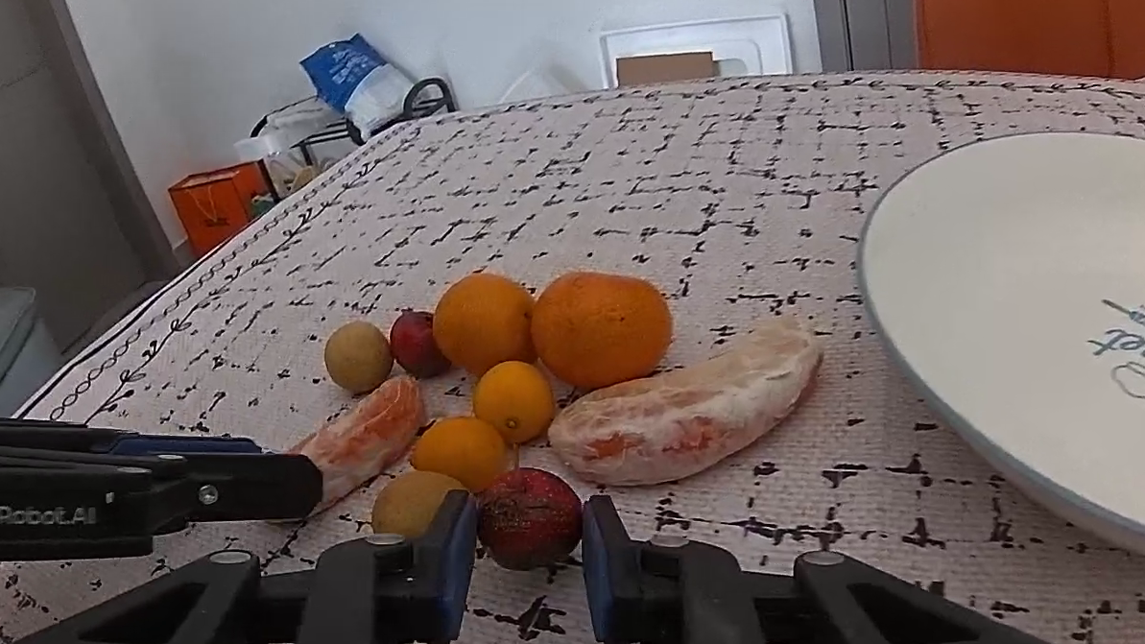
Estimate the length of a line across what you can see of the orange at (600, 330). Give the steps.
True size ≈ 4.3 cm
Opposite edges: (532, 330), (671, 330)
Size in pixels = 671 - 532 = 139 px
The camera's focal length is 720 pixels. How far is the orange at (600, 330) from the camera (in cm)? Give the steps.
Depth = focal length × true size / size in pixels = 720 × 4.3 / 139 = 22.3 cm
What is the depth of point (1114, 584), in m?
0.12
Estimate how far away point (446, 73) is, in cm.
190.1
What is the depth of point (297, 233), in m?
0.43
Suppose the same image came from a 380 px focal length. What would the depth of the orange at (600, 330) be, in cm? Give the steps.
Depth = focal length × true size / size in pixels = 380 × 4.3 / 139 = 11.8 cm
